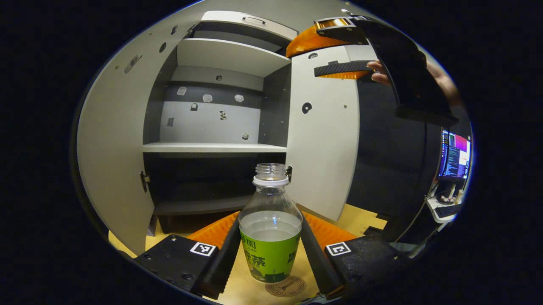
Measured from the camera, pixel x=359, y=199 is 105.0 centimetres away.
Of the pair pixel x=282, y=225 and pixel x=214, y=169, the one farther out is pixel x=214, y=169.
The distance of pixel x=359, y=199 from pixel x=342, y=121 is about 118.5 centimetres.
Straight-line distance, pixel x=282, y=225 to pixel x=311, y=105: 38.2 centimetres.
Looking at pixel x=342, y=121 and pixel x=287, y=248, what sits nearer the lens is pixel x=287, y=248.
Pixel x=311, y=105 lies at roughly 37.4 centimetres from the camera.
